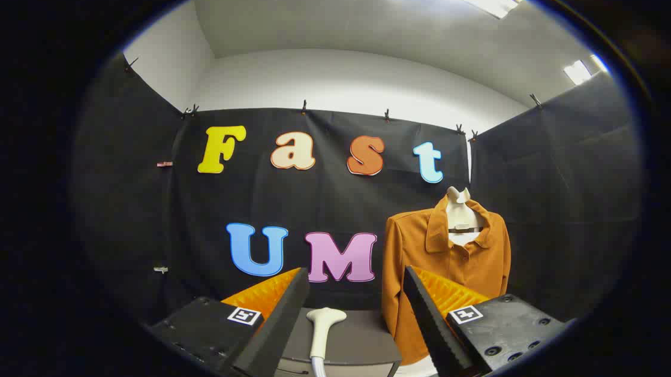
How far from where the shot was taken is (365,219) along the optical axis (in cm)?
95.7

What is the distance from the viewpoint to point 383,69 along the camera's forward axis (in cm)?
122.0

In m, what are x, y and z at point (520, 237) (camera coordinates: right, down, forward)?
(0.920, 0.297, 0.628)

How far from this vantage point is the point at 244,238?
2.797 feet

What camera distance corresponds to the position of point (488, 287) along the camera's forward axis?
359 millimetres

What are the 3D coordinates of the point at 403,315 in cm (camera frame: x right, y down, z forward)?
(15.4, 35.8, 36.0)

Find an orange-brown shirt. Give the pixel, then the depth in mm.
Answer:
(450,262), 395 mm

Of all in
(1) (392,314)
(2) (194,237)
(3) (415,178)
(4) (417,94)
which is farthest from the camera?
(4) (417,94)

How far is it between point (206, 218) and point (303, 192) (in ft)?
1.778

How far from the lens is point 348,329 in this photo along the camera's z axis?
41.3 cm

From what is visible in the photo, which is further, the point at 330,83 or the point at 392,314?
the point at 330,83

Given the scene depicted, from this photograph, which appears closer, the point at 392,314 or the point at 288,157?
the point at 392,314

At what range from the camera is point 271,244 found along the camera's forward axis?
34.26 inches

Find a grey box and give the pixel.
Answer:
(354, 337)

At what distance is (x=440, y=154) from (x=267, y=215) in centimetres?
107.8

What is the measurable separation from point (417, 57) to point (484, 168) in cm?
133.3

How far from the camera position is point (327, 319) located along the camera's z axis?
44.6 cm

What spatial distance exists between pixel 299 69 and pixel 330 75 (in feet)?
0.801

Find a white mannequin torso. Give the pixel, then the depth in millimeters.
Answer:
(458, 208), 449 millimeters

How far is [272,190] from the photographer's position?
3.021 feet
